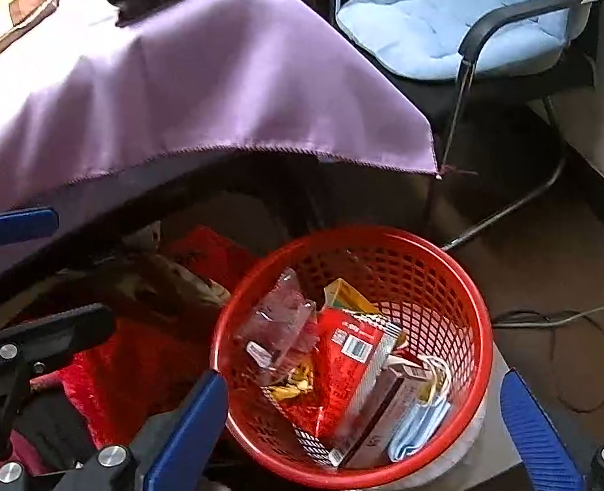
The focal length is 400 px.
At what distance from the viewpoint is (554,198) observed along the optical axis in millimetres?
955

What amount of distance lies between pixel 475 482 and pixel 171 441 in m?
0.658

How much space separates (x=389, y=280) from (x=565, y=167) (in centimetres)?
92.0

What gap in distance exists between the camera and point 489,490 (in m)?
0.598

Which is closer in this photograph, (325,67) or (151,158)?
(325,67)

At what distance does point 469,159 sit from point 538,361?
636 millimetres

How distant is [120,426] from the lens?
0.887ft

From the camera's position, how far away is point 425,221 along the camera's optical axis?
81.6 centimetres

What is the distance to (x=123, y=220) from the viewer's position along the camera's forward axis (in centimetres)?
33.6

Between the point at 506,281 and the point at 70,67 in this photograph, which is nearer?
the point at 70,67

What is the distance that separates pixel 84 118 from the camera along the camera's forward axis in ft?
0.781

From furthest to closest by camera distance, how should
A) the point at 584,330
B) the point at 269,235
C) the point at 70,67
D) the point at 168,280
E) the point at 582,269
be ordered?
the point at 269,235
the point at 582,269
the point at 584,330
the point at 168,280
the point at 70,67

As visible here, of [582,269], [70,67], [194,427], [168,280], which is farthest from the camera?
[582,269]

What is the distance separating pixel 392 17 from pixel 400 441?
82.8cm

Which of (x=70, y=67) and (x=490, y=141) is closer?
(x=70, y=67)

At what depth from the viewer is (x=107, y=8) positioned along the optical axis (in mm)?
353

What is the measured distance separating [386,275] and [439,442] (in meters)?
0.171

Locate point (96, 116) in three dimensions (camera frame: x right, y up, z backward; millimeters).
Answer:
(-144, 88, -239)

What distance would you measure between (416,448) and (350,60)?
316mm

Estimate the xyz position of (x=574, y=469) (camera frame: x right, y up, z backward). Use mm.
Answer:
(55, -47, -59)

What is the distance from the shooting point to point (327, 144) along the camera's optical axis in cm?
25.5

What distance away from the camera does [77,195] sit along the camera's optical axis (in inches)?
11.43

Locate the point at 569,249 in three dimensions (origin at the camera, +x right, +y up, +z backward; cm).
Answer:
(68.0, -0.1, -86.2)
